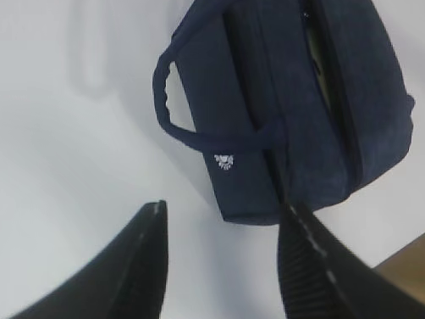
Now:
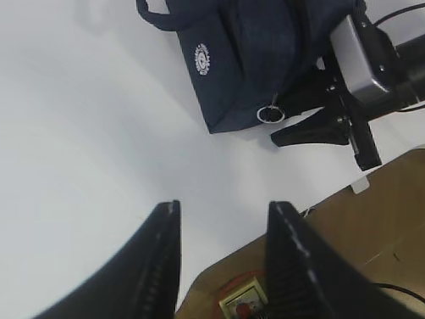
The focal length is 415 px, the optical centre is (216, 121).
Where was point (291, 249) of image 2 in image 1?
on the gripper
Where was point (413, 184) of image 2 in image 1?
hidden
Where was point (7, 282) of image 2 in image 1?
out of view
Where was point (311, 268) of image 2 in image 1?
on the gripper
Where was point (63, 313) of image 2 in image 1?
on the gripper
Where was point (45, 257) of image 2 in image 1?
out of view
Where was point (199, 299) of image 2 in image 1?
hidden
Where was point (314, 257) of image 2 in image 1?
on the gripper
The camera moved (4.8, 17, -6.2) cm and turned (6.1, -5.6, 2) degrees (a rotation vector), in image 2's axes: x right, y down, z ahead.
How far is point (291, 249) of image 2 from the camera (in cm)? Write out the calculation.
Match in image 1: it moves with the camera, so can't triangulate
Depth by eye ~ 9.0 cm
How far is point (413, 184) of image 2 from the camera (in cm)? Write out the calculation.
Match in image 1: hidden, so can't triangulate
Depth by eye ~ 141.4 cm
